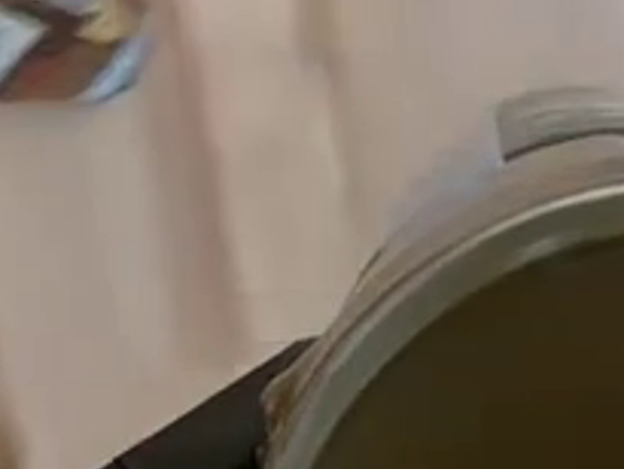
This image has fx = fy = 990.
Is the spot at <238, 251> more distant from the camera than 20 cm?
yes
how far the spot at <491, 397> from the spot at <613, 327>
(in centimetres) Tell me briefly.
My estimate is 1.0 cm.
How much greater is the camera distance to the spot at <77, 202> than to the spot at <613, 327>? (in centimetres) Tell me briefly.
I'd say 29.3 cm.
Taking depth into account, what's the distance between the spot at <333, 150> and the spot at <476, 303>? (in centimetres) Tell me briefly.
Estimated: 26.3 cm.
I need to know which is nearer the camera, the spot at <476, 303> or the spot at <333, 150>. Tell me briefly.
The spot at <476, 303> is closest.
